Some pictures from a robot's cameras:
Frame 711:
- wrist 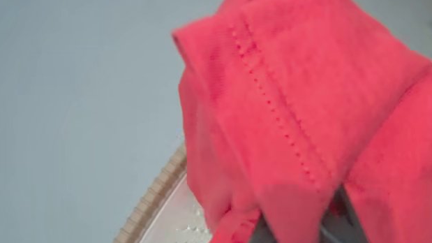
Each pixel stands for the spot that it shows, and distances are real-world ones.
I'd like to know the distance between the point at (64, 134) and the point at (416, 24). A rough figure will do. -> 0.38 metres
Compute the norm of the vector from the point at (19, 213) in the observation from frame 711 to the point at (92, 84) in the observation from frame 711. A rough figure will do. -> 0.15 metres
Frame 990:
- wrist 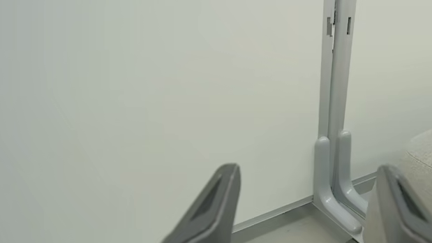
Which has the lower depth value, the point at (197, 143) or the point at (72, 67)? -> the point at (72, 67)
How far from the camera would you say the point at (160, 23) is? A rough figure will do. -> 0.54 metres
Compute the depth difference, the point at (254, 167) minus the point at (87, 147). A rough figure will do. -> 0.13 metres
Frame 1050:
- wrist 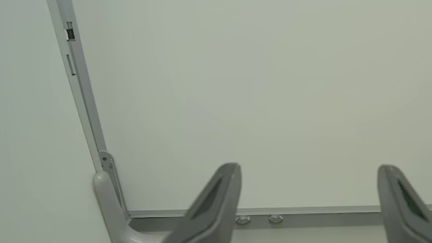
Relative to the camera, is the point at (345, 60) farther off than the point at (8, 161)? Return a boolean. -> true
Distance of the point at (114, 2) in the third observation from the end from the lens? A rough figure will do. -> 0.44 metres
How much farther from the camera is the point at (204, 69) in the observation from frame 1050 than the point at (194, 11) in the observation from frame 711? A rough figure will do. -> 0.27 metres
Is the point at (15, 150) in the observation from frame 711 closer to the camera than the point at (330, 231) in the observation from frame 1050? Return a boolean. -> true
